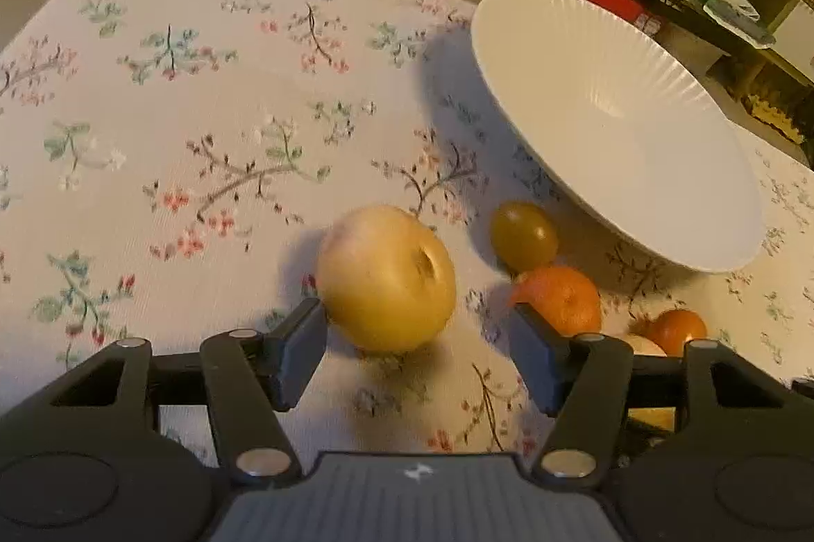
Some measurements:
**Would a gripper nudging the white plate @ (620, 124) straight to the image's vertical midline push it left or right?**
Left

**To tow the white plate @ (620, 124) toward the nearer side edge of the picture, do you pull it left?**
No

